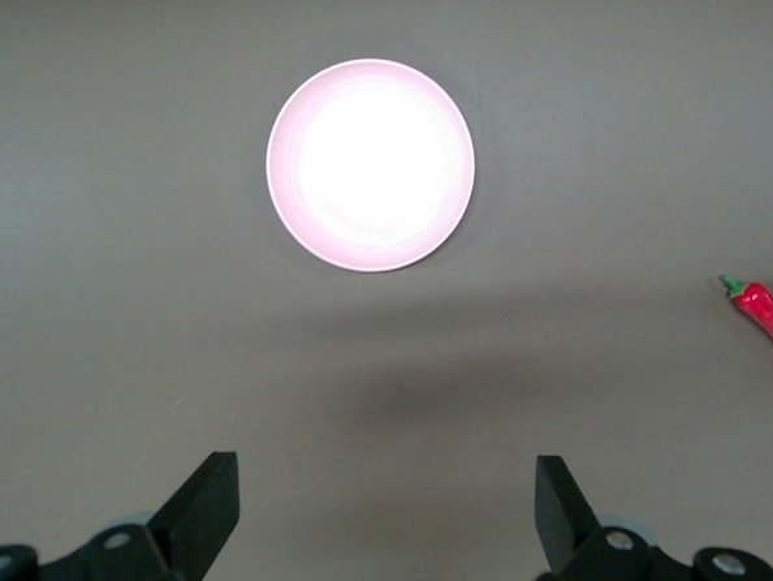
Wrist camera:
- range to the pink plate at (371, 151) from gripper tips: 37 cm.
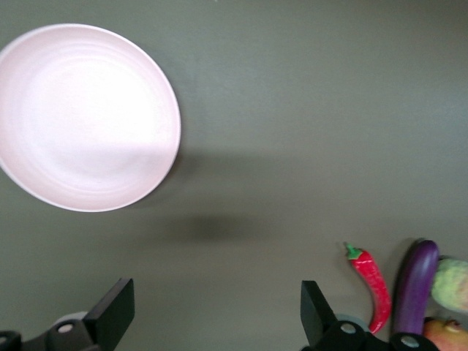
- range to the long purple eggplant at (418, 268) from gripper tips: 37 cm.
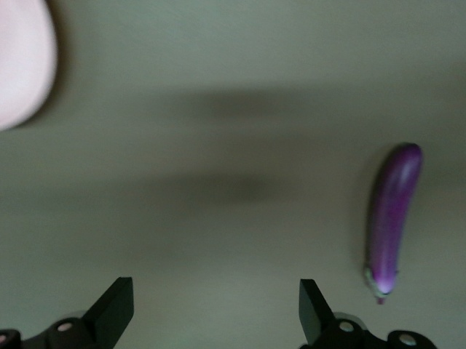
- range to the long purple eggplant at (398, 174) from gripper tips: 26 cm.
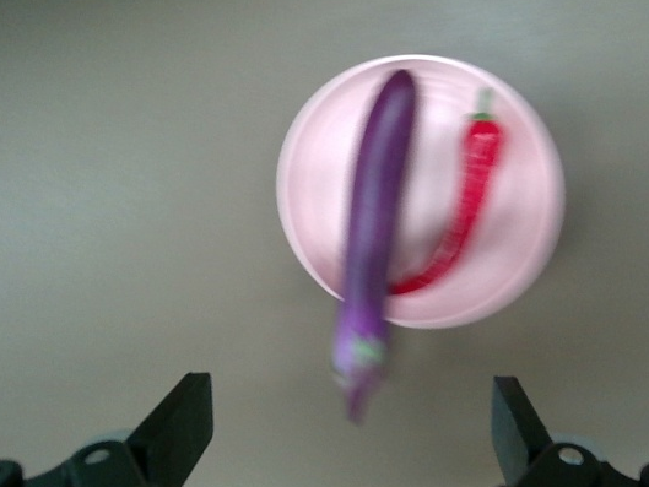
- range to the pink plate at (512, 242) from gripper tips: 21 cm.
